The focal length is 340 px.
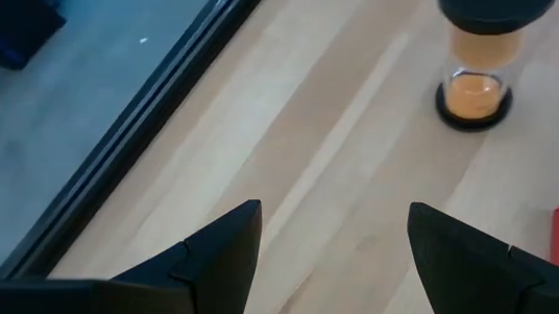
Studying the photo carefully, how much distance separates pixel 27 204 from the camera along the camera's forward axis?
170.8cm

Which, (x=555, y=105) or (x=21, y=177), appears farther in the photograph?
(x=21, y=177)

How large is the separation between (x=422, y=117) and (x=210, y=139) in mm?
171

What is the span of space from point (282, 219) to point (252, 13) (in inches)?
8.38

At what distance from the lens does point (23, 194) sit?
175.2cm

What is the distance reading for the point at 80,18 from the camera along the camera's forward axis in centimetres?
226.4

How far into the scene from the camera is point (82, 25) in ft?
7.286

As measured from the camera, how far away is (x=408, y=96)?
0.777 feet

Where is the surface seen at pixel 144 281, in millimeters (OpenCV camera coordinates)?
(-23, 21, 59)

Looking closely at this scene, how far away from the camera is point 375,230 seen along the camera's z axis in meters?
0.209

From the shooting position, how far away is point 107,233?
0.293m

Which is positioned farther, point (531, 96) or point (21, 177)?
point (21, 177)

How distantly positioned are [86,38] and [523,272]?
2.531m

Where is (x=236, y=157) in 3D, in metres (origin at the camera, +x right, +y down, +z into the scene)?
(-0.034, 0.000, 0.273)

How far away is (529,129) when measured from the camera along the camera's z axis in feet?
0.645

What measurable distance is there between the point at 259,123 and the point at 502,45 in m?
0.179

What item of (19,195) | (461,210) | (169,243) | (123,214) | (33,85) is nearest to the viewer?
(461,210)
